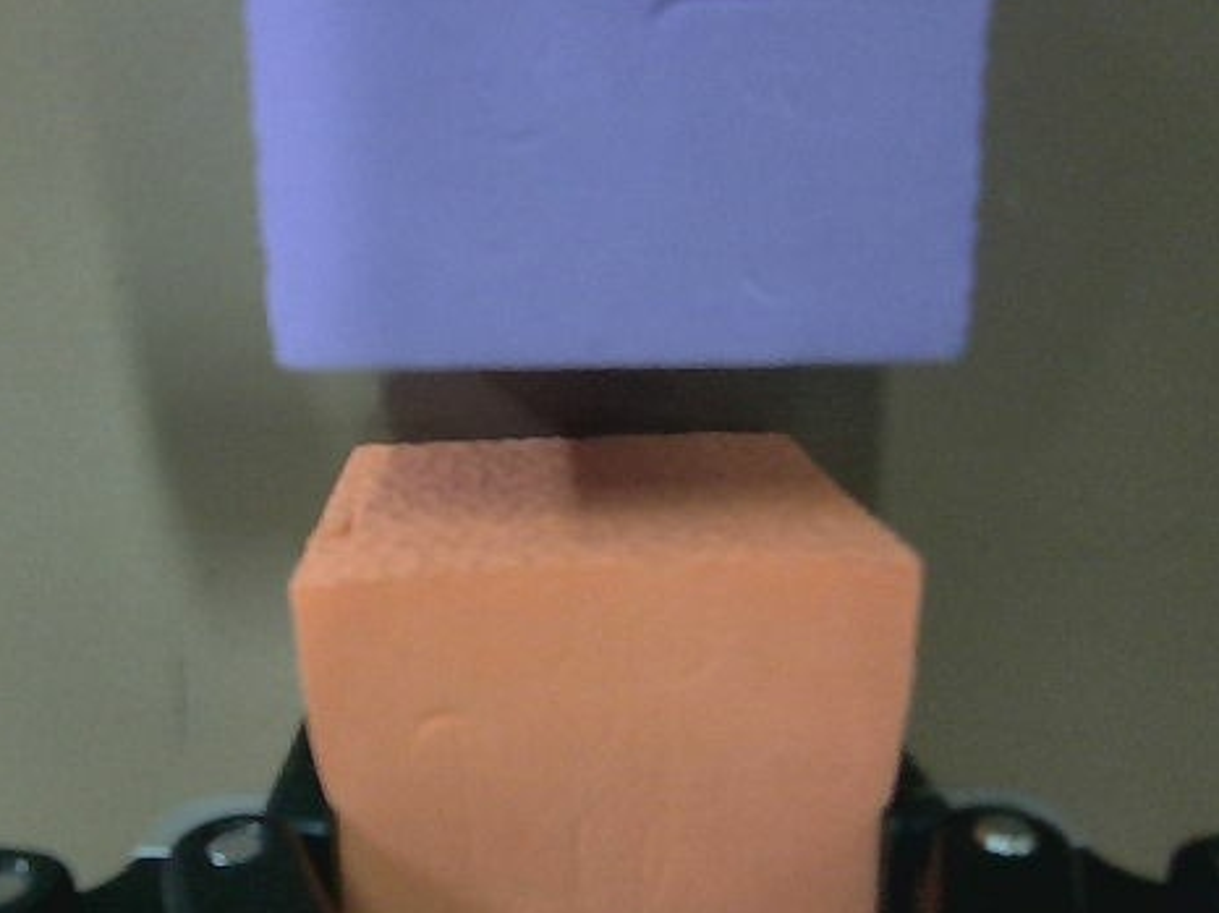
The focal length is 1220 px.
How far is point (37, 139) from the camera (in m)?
0.162
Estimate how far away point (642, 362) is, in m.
0.105
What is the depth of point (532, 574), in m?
0.108
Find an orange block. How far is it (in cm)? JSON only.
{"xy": [610, 720], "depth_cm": 11.1}
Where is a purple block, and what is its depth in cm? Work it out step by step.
Position in the image: (616, 79)
Opposite edges: (252, 87), (982, 87)
Size in the image = 982 - 252 = 730 px
Actual size: about 5.8 cm
Depth = focal length * actual size / size in the image = 1220 * 5.8 / 730 = 9.7 cm
